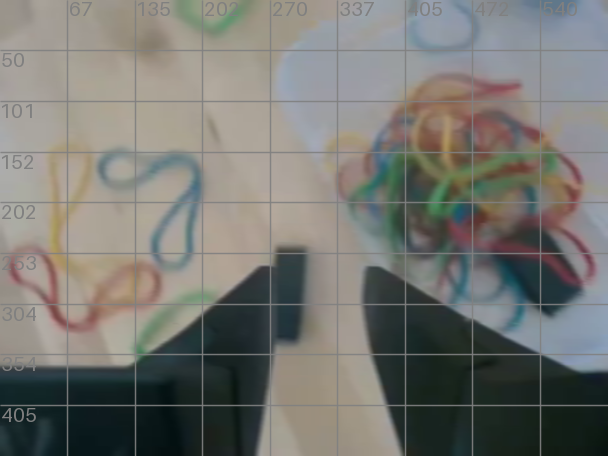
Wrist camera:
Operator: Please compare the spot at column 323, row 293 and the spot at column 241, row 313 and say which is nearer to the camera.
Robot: spot at column 241, row 313
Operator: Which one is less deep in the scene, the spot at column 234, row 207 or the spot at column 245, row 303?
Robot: spot at column 245, row 303
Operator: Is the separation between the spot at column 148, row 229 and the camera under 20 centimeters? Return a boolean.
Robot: false
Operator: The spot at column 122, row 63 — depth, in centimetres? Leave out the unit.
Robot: 31.3
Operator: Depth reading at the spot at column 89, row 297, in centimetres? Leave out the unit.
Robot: 28.3
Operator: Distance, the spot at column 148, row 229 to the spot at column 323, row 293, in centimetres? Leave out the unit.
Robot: 13.1
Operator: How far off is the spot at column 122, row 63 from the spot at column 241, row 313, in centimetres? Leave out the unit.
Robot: 30.6
